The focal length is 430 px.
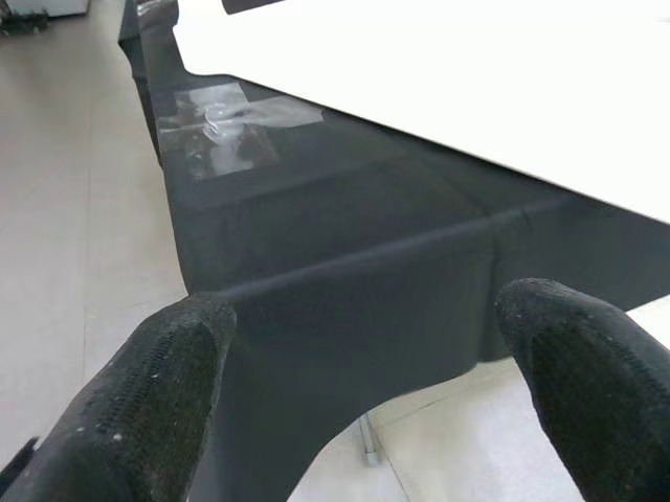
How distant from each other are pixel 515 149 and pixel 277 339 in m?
0.19

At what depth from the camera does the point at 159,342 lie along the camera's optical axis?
2.85 inches

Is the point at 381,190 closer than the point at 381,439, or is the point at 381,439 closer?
the point at 381,190

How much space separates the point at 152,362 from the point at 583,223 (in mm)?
252

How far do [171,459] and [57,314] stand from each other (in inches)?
46.69

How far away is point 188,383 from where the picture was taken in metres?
0.07

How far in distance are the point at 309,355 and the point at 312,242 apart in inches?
2.37

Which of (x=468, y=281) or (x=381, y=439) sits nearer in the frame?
(x=468, y=281)

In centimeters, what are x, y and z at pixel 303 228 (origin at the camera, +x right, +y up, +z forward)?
(-2.0, 1.4, 23.3)

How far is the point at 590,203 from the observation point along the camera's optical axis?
0.24 m

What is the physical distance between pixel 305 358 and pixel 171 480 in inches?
6.48

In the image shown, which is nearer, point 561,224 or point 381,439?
point 561,224

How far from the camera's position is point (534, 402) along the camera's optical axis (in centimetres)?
8.5

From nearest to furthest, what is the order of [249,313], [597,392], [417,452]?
[597,392], [249,313], [417,452]

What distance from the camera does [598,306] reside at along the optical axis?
0.08 meters

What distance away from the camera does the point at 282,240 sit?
22.7 centimetres

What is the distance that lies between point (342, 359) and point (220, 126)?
19.8cm

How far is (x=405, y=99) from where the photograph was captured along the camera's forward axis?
30.5 centimetres

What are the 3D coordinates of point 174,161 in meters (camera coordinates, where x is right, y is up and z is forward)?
(-0.112, 0.063, 0.288)

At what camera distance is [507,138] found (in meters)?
0.27

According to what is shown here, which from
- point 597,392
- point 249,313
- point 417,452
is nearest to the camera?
point 597,392

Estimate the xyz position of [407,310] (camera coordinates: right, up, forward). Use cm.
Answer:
(3.8, -3.1, 23.7)

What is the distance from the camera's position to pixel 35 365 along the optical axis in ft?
3.07
